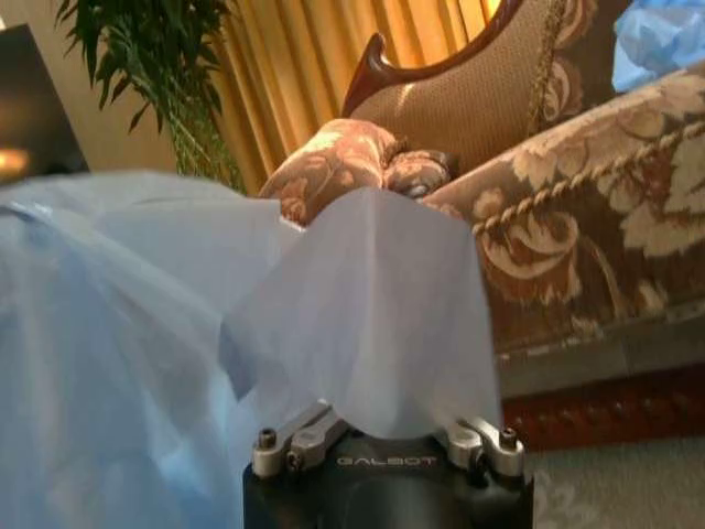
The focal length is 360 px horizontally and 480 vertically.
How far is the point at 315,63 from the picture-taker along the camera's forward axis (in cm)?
231.5

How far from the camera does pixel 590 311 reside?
49.8 centimetres

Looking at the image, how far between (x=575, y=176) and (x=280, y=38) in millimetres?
2243

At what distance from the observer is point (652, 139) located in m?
0.46

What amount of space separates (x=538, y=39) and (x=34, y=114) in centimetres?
235.7

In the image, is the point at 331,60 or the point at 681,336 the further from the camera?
the point at 331,60

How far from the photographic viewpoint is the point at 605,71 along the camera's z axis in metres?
0.92

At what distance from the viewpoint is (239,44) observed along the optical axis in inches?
94.51

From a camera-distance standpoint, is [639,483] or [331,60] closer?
[639,483]

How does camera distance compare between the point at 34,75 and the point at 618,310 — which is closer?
the point at 618,310

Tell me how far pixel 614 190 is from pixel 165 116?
190.2 centimetres

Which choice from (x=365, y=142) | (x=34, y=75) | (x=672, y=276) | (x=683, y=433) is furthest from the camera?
(x=34, y=75)

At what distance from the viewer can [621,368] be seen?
1.905 ft

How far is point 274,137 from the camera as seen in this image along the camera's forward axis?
2.55 metres

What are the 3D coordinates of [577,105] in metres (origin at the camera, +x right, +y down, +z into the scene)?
(0.600, -0.337, 0.960)

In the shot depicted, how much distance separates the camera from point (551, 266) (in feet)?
1.68

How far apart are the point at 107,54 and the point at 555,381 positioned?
2.15 metres

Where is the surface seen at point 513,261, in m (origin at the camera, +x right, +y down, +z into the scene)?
(0.236, -0.011, 0.534)

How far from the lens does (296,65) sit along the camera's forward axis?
7.726ft

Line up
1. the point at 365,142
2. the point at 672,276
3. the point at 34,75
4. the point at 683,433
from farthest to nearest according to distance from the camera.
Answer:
the point at 34,75 > the point at 365,142 > the point at 683,433 > the point at 672,276

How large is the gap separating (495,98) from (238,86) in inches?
72.39

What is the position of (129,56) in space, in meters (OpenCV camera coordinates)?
(-1.071, -0.762, 1.682)

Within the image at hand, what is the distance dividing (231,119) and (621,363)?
252.3 cm
